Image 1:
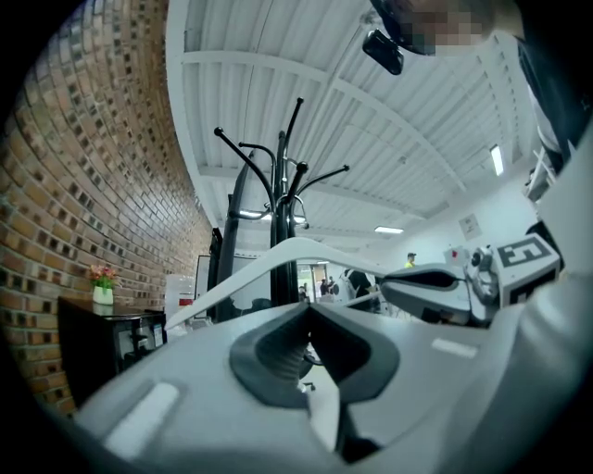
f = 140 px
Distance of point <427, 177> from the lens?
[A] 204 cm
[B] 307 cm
A
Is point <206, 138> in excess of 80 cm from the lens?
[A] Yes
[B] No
A
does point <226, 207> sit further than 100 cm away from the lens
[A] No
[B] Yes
B
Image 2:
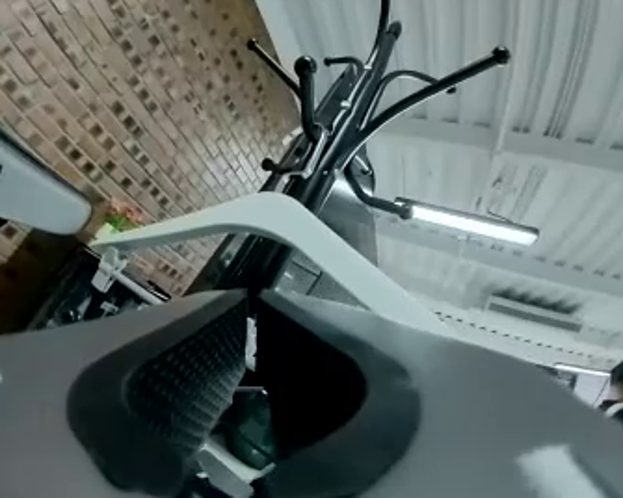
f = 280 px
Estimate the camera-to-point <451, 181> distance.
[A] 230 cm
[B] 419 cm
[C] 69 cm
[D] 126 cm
A
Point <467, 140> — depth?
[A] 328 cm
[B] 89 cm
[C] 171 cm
C
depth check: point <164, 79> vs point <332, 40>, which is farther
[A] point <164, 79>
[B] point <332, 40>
B
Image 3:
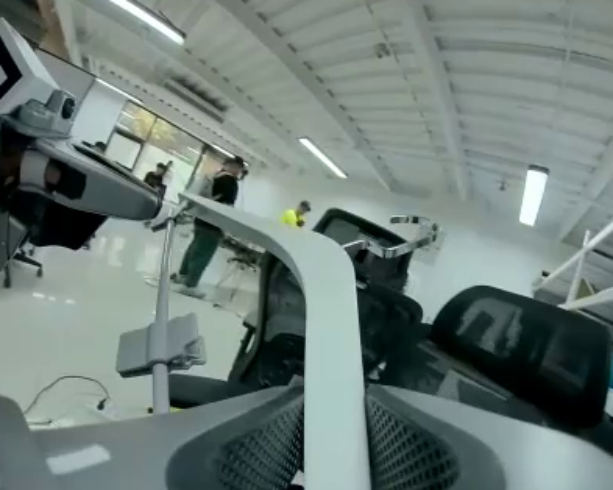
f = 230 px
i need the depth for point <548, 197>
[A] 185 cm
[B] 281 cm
A
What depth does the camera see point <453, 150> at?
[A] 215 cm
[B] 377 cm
A
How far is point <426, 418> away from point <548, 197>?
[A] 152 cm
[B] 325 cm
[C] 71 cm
B
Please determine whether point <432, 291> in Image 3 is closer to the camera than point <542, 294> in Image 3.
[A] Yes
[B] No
B
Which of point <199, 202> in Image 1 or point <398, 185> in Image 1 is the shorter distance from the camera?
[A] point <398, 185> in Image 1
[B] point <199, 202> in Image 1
B
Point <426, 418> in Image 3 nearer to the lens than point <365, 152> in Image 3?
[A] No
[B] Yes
B
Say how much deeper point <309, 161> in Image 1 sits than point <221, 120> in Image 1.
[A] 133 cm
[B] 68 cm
B
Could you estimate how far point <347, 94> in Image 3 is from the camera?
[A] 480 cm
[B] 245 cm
B
